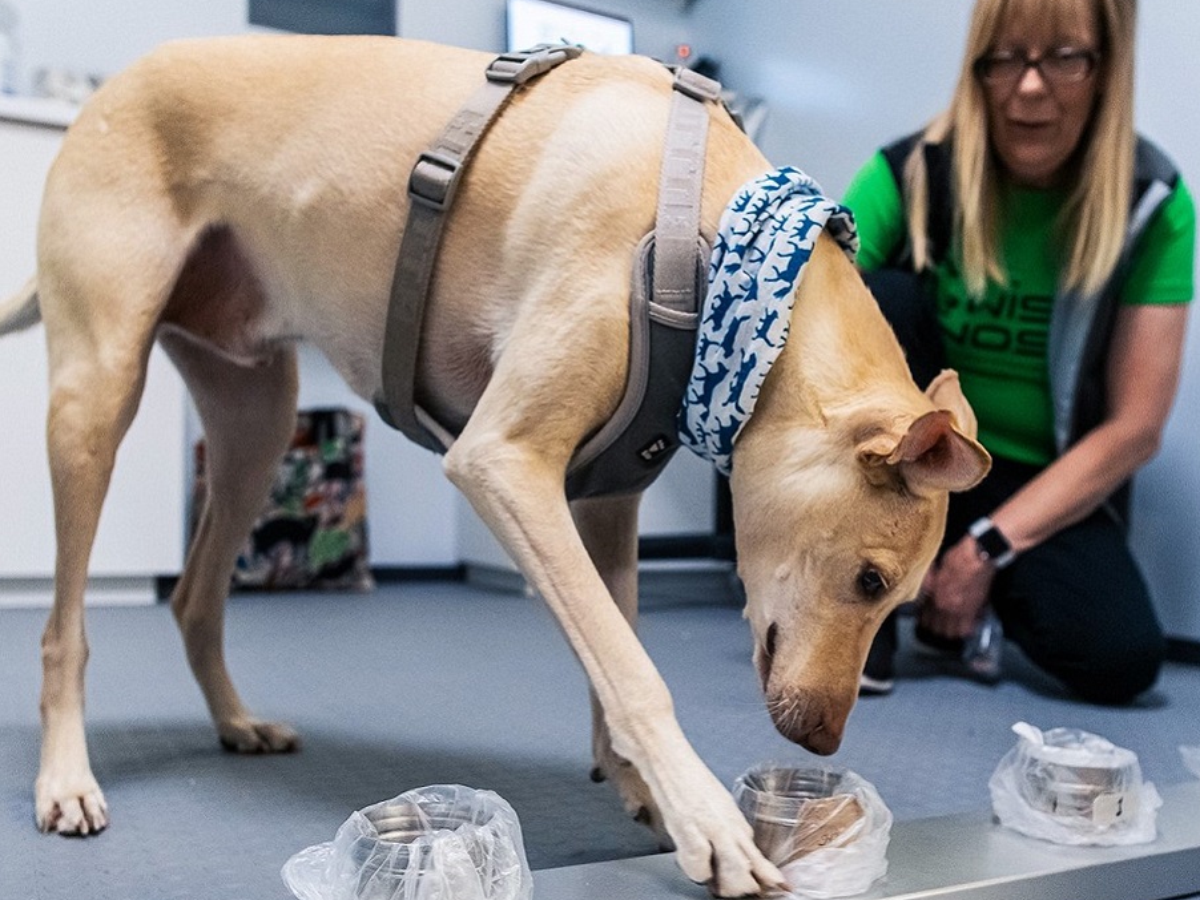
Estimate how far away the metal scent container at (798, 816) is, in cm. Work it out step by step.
Opposite edges: (739, 808), (863, 808)
True size ≈ 10.0 cm
Apparent size = 863 − 739 = 124 px
Focal length ≈ 1140 px
Depth = focal length × true size / apparent size = 1140 × 10.0 / 124 = 91.9 cm
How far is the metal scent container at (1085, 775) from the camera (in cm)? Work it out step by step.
Opposite edges: (1018, 744), (1142, 781)
True size ≈ 12.0 cm
Apparent size = √((1142 − 1018)² + (781 − 744)²) = 129 px
Depth = focal length × true size / apparent size = 1140 × 12.0 / 129 = 106.0 cm
